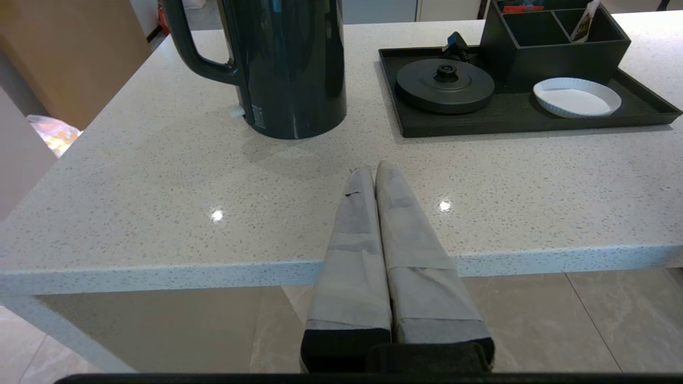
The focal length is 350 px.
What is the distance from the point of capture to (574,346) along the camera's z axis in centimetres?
108.1

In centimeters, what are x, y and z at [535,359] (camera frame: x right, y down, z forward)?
(60.1, 50.8, 106.2)

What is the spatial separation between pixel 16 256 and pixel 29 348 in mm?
1185

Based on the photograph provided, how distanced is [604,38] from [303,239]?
54.4 centimetres

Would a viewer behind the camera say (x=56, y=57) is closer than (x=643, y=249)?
No

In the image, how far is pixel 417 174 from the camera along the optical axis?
395mm

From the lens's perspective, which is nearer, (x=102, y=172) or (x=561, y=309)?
(x=102, y=172)

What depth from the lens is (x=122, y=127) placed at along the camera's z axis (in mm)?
480

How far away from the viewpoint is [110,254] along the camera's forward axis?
1.078 ft

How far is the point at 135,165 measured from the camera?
421 millimetres

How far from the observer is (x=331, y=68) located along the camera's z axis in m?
0.412

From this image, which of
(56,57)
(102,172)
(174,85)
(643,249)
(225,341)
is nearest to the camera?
(643,249)

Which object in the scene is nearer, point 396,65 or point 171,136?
point 171,136

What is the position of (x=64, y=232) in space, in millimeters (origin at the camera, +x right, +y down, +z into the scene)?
(-284, 38, 350)

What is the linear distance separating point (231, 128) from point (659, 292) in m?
1.508

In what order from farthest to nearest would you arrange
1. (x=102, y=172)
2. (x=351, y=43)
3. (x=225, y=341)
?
(x=225, y=341), (x=351, y=43), (x=102, y=172)

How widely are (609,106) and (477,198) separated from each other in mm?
258

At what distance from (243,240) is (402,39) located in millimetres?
534

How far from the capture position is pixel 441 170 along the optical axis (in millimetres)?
398

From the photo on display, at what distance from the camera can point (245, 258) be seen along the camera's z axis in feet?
1.046

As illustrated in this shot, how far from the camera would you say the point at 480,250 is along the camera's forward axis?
0.316 metres

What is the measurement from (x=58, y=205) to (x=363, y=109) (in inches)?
15.26

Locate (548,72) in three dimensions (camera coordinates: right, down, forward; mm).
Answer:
(302, -180, 502)
